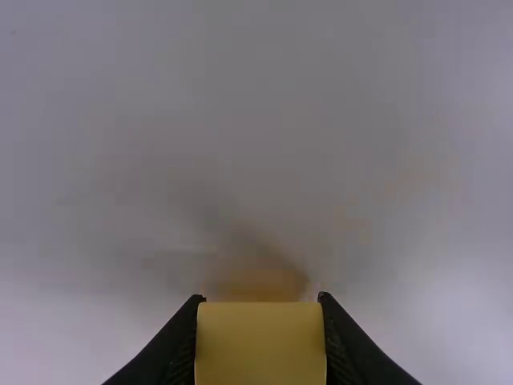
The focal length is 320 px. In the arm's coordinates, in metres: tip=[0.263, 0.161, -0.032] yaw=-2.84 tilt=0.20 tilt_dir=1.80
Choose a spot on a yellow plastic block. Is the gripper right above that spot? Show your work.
Yellow plastic block: at (260, 346)
Where the gripper would land: (259, 311)
Gap right in the image ≈ 0.001 m
Gap up in the image ≈ 0.006 m (measured parallel to the ground, though from here the point appears below the landing spot)
Image right, in the arm's axes = (cos(yaw), sin(yaw)) = (cos(-2.84), sin(-2.84)) = (-0.955, -0.297)
Image up, in the arm's axes = (-sin(yaw), cos(yaw)) = (0.297, -0.955)
Move = gap right × image right + gap up × image up = 0.001 × (-0.955, -0.297) + 0.006 × (0.297, -0.955) = (0.001, -0.006) m
Target = tip + move = (0.263, 0.161) + (0.001, -0.006) = (0.264, 0.155) m
Length of the move = √(0.001² + (-0.006)²) = 0.006 m
Lined up (within 0.02 m)? 0.006 < 0.02, so yes
